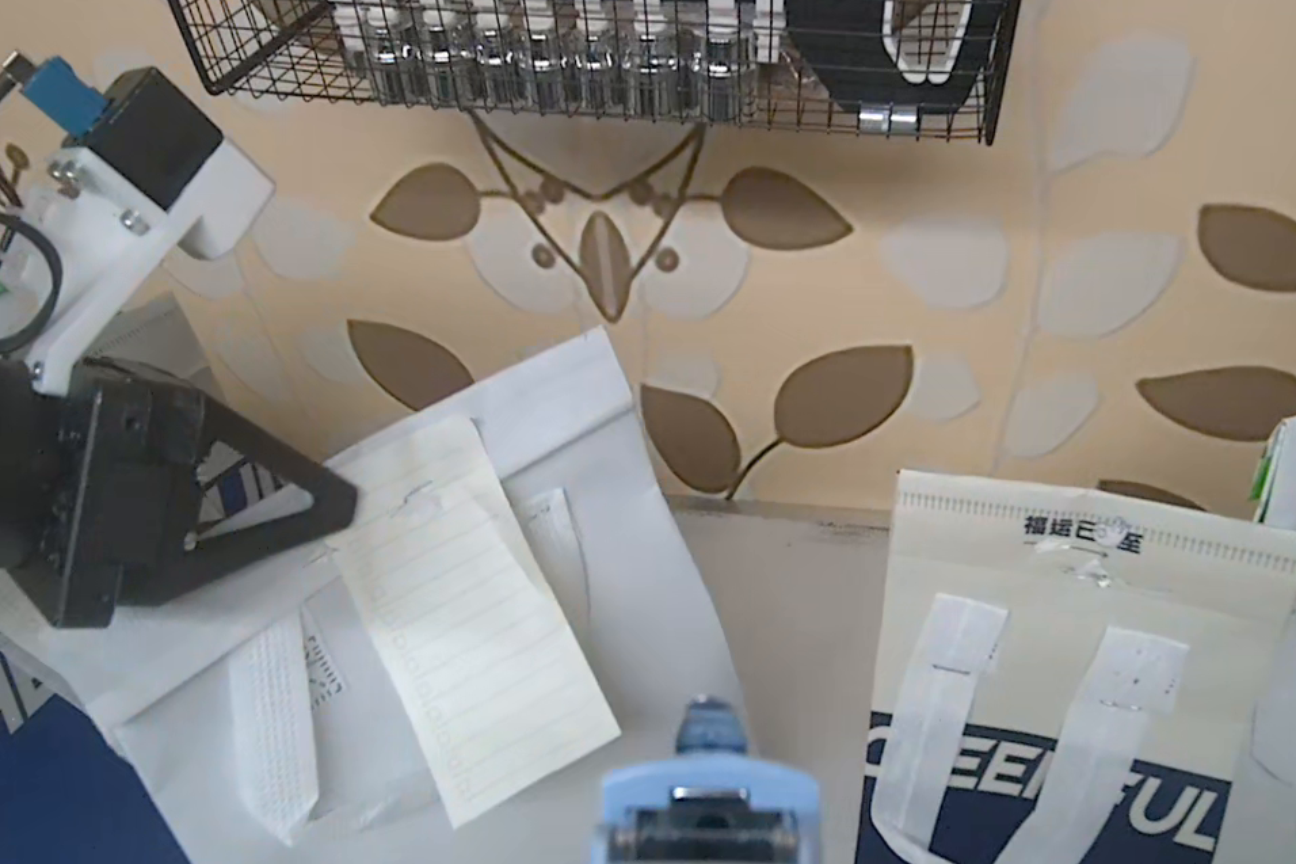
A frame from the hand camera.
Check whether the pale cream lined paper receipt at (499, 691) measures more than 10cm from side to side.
No

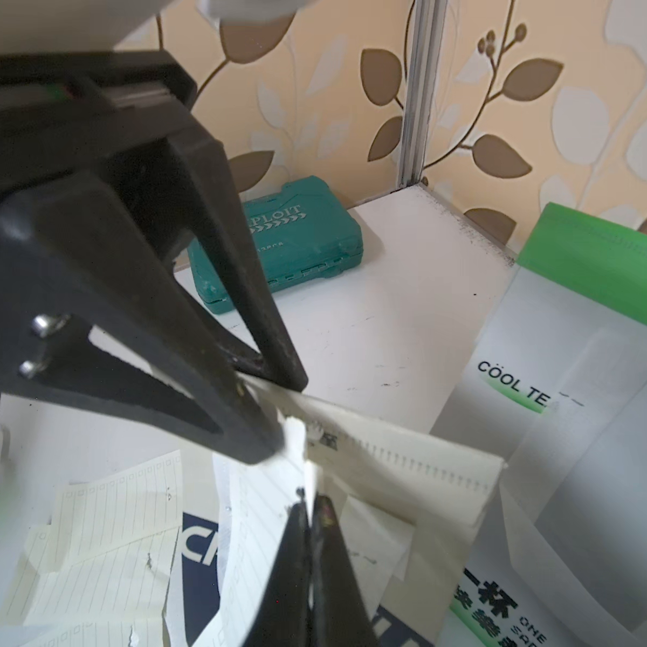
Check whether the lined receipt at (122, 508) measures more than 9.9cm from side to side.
No

